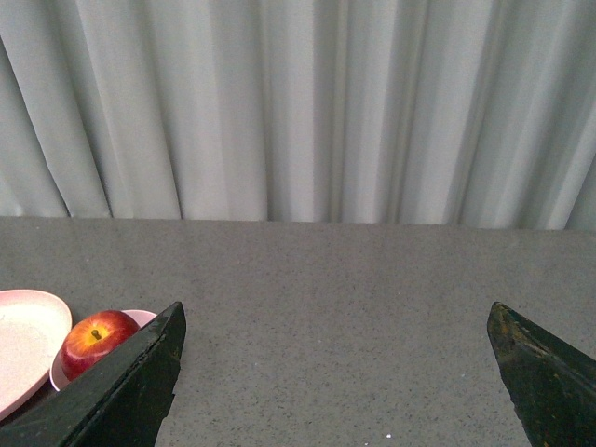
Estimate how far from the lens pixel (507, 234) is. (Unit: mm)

693 mm

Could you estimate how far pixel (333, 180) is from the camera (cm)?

72.5 cm

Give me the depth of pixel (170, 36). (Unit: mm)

576 mm

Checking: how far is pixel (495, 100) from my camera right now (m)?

0.640 m

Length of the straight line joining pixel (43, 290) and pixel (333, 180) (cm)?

52.1 cm

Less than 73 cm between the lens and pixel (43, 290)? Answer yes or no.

yes

